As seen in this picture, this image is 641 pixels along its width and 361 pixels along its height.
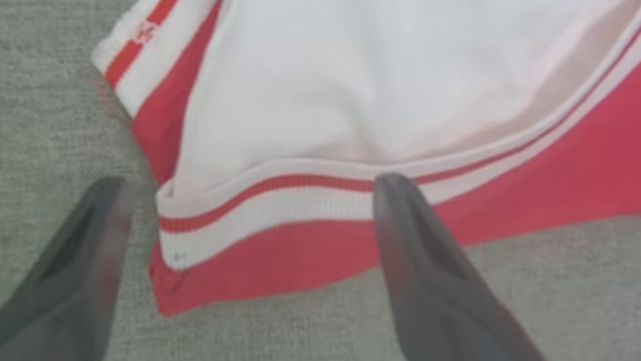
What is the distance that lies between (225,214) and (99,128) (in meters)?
0.034

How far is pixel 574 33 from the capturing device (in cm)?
15.4

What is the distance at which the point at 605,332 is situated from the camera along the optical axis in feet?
0.637

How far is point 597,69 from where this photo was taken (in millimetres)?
156

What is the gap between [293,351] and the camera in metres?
0.156

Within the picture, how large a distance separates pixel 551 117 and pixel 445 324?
0.090 metres

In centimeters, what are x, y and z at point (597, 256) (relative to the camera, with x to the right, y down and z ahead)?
(8.2, 2.2, 19.0)

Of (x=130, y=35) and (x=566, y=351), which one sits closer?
(x=130, y=35)

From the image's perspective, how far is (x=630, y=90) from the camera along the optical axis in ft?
0.580

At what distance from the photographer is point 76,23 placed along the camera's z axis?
131 millimetres

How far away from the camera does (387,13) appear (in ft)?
0.428

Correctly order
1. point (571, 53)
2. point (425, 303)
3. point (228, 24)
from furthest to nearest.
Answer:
point (571, 53)
point (228, 24)
point (425, 303)

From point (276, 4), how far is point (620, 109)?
0.352 feet

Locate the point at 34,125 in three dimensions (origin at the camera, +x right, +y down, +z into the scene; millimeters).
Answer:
(-63, -12, 129)

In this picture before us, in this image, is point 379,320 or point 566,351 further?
point 566,351

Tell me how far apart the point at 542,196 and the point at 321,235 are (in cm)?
6.7

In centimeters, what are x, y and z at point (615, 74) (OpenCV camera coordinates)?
(7.4, -2.7, 15.9)

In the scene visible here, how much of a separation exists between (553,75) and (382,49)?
4.8cm

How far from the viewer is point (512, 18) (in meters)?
0.144

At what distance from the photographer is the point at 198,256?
0.137 metres

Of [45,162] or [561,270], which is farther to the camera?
[561,270]

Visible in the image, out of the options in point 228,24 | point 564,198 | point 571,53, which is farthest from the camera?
point 564,198

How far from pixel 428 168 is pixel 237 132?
4.6 centimetres
